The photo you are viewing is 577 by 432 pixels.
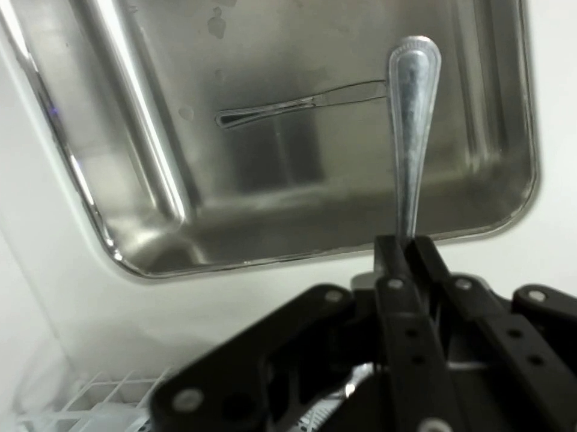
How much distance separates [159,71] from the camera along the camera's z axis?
0.528 meters

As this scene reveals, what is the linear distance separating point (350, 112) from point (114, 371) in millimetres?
430

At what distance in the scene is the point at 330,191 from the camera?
526mm

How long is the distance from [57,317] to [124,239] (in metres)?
0.137

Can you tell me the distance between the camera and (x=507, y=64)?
0.355 metres

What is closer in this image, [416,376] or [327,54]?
[416,376]

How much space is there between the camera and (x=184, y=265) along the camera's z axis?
50.5cm

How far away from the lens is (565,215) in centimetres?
34.1

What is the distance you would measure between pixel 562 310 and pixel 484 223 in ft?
0.967

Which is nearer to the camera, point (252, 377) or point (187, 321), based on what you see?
point (252, 377)

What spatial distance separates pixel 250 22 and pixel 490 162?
295 millimetres

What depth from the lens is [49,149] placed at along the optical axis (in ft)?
1.513

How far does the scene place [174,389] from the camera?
8.8cm

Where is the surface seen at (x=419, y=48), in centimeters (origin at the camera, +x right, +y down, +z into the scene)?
(4.4, -5.6, 14.4)

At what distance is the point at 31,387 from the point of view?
538mm

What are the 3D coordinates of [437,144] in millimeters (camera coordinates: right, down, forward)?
(163, -78, 473)
